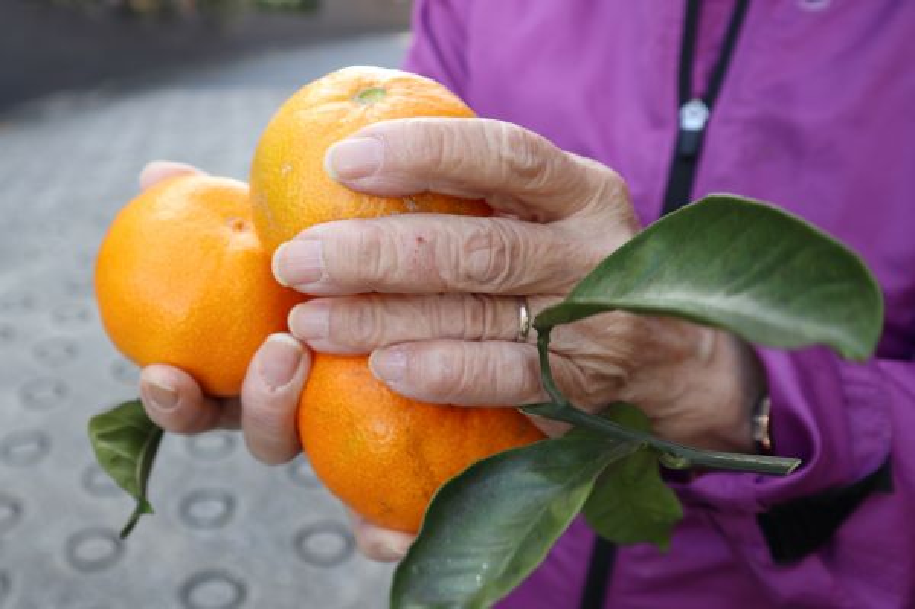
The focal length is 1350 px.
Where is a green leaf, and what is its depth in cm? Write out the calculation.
Pixel: (738, 278)
Edge pixels: (543, 312), (882, 296)
Apparent size = √((882 - 543)² + (312 - 296)²) = 339 px
Physical size ≈ 9.5 cm
Depth = focal length · physical size / apparent size = 1350 · 9.5 / 339 = 37.8 cm
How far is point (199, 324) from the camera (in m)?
0.53
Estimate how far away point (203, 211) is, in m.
0.55
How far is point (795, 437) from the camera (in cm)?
55.5
